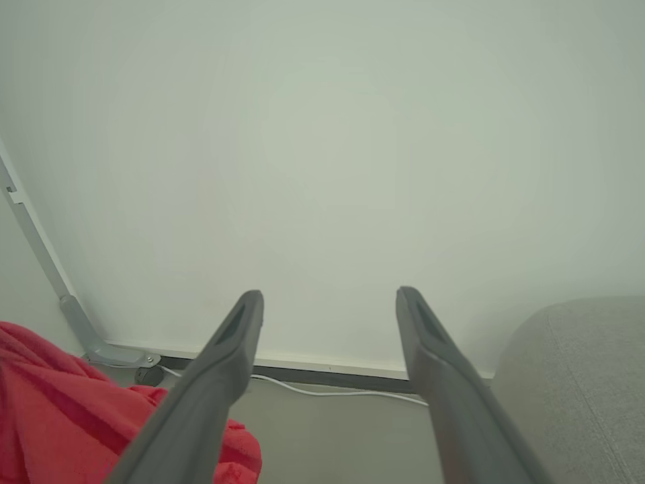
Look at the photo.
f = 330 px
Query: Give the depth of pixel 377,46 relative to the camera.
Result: 434 mm
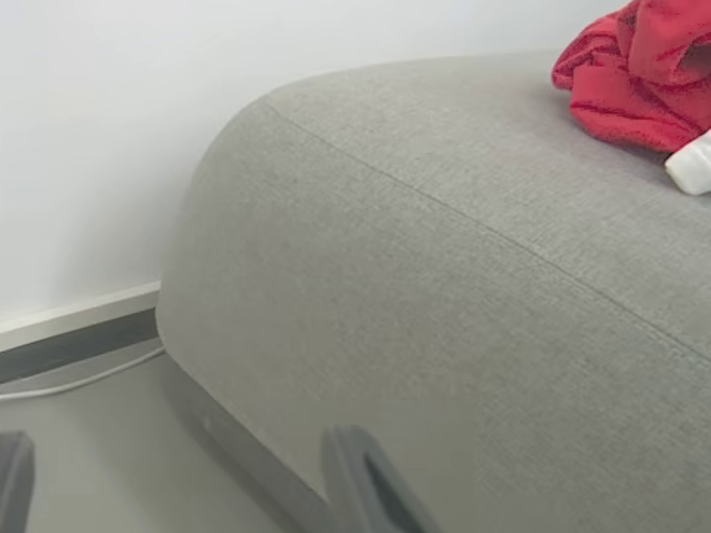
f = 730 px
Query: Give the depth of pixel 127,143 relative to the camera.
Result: 632 mm
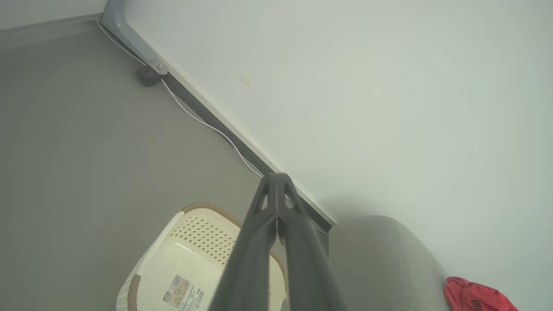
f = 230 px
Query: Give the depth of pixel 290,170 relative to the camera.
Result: 838 mm
